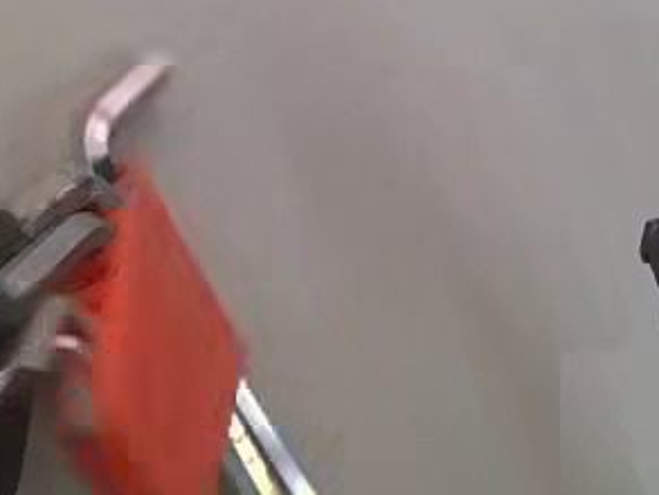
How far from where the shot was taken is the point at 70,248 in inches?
3.25

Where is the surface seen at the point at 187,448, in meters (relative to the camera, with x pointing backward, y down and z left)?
(-0.086, 0.019, 0.014)

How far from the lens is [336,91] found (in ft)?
0.51

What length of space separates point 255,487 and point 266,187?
0.04 metres

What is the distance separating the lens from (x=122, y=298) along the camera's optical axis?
0.08 meters

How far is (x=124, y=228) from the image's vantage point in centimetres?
8.9

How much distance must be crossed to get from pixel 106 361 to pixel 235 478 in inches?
1.58

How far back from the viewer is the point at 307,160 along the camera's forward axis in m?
0.14

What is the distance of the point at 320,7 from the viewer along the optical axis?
0.16 meters

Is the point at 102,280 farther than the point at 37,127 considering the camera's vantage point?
No

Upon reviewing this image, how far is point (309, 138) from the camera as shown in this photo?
14.5cm

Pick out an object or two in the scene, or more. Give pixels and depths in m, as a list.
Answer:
- hex key holder [149,365]: 0.083 m

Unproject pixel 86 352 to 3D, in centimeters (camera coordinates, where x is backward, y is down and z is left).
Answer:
(-7.6, 0.9, 2.1)

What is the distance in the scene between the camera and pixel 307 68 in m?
0.15

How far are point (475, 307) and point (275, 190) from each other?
5.5 centimetres

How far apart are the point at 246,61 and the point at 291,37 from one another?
0.01m
